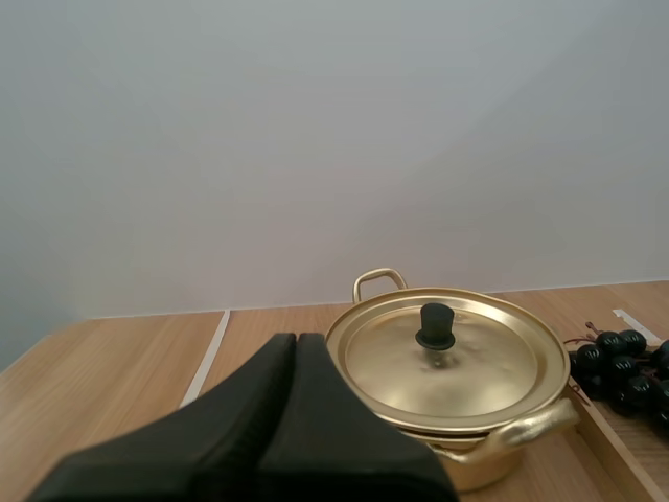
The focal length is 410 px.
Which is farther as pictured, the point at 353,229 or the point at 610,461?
the point at 353,229

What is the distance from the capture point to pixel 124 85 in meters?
0.406

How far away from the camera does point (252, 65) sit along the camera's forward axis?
1.316 feet

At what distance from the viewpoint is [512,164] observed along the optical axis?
0.445 m

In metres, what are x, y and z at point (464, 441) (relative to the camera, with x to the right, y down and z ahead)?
(0.066, 0.104, 0.218)

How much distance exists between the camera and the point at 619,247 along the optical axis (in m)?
0.486

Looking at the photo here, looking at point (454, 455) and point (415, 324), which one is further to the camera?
point (415, 324)

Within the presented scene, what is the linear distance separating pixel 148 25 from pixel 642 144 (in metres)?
0.524

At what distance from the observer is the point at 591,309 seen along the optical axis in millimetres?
456

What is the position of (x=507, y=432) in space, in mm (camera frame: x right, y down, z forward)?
(82, 90, 199)

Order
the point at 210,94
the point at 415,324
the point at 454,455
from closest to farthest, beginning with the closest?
the point at 454,455 < the point at 415,324 < the point at 210,94

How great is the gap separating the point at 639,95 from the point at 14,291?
0.753 meters

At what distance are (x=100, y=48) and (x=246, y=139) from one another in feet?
0.525

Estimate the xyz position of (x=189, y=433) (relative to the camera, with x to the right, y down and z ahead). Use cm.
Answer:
(-2.3, 2.7, 6.0)

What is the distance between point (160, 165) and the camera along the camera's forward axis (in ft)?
1.447

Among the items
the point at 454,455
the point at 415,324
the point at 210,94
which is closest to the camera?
the point at 454,455

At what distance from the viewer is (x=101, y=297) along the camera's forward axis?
1.661 feet

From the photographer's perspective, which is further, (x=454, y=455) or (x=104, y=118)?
(x=104, y=118)

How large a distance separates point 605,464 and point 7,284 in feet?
2.102

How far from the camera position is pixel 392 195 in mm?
458

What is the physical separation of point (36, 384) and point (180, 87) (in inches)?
12.99

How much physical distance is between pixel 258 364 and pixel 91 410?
1.162 ft

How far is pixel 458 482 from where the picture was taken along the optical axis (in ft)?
0.825
